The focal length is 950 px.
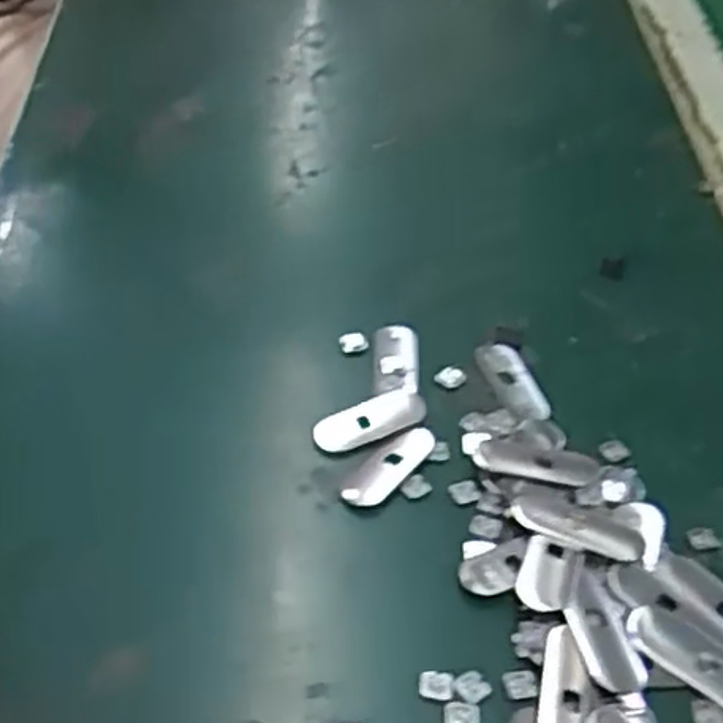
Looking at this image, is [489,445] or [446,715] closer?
[446,715]

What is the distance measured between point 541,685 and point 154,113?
1.269ft

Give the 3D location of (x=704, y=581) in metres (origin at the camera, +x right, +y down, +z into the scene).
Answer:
(0.130, 0.085, 0.375)

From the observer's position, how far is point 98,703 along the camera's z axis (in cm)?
30.6

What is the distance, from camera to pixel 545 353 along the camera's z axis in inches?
18.27

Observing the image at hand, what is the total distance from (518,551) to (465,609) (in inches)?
1.28

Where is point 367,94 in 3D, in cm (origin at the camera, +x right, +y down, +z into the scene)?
(0.2, -16.3, 61.0)

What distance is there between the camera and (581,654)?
33.9 cm

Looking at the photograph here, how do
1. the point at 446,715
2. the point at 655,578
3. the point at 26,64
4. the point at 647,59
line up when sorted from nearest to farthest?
the point at 446,715 < the point at 655,578 < the point at 647,59 < the point at 26,64

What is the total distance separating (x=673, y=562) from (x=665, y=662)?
0.046 metres

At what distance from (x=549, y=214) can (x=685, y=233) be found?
2.89 inches

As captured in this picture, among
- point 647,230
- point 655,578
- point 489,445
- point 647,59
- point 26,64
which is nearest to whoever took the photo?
point 655,578

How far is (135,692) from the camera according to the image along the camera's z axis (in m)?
0.312

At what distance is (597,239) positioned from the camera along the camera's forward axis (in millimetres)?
525

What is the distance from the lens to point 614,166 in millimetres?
581

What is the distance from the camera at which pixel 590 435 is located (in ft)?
1.396

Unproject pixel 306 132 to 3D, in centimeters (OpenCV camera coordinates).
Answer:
(-3.4, -13.2, 57.0)

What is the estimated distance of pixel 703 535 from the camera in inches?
15.46

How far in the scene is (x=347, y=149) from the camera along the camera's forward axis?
563 millimetres

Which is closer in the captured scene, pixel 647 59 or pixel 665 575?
pixel 665 575

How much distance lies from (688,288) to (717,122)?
0.154m

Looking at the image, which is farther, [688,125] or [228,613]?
[688,125]

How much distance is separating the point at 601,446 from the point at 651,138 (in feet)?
0.854
